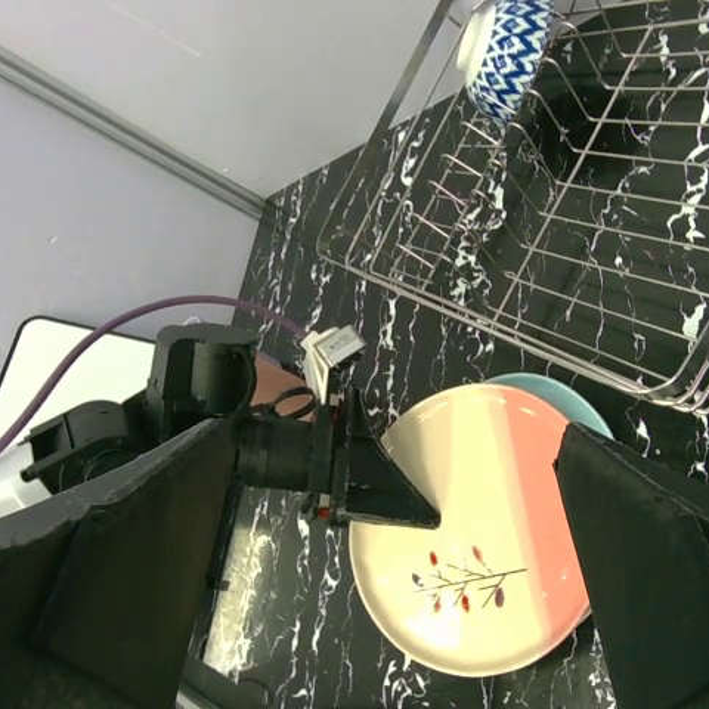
When the plate near (479, 594) and the dish rack near (627, 232) are compared, the object closer to the robot's fingertips is the plate.
For the dish rack near (627, 232) versus the blue-white patterned bowl near (504, 40) in the camera frame, the vertical direction is down.
The sideways direction that takes the gripper away from the blue-white patterned bowl near (504, 40) is left.
